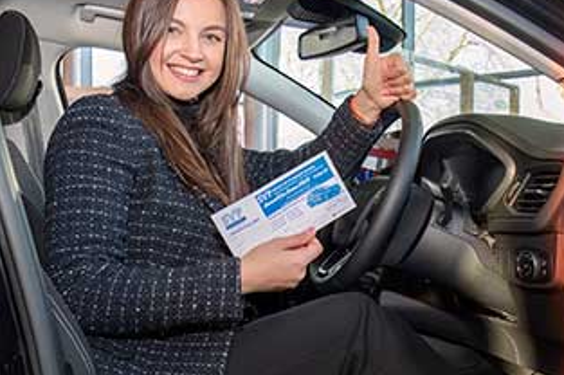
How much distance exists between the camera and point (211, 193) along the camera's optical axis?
1.47 metres

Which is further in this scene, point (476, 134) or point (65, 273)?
point (476, 134)

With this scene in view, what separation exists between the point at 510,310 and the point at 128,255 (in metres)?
0.75

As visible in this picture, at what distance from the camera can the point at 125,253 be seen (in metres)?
1.34

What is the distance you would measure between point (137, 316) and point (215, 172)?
0.41 meters

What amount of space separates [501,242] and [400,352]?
0.39 metres

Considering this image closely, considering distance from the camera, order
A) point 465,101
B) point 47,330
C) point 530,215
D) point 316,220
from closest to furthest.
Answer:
point 47,330, point 316,220, point 530,215, point 465,101

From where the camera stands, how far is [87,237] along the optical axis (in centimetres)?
125

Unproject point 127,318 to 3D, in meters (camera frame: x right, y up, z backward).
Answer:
(-0.21, -0.18, -1.21)

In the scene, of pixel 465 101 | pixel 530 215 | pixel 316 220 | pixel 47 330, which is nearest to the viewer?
pixel 47 330

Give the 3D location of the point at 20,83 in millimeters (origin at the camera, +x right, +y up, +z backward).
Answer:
(-361, 142, -1285)

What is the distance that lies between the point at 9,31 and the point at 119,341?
1.54 ft

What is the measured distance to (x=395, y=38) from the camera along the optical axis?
219 cm

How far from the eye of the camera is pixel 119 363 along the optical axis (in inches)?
51.8

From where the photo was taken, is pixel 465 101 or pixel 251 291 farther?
pixel 465 101

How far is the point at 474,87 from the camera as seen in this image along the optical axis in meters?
5.07

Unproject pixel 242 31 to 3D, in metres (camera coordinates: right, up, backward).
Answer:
(-0.07, 0.28, -1.63)

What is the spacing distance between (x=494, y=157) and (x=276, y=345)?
62cm

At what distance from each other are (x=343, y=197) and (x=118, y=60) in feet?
2.64

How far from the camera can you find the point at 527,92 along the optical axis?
12.6 feet

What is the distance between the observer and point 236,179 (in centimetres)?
161

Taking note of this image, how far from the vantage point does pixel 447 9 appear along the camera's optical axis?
1.28 m

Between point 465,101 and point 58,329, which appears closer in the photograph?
point 58,329
